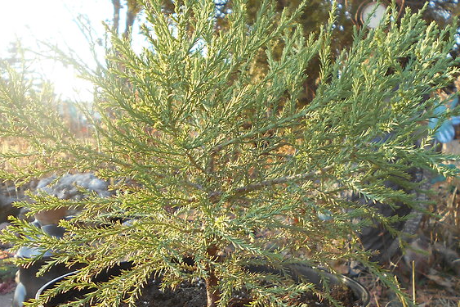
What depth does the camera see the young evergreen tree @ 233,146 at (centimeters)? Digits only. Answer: 56.9
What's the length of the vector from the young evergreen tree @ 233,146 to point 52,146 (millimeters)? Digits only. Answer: 148
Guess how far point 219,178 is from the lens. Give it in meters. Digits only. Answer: 0.553
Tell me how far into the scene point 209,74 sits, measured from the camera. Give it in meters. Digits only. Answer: 0.511
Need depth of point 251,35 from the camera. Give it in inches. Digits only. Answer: 21.7
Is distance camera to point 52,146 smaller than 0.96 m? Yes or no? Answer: Yes.
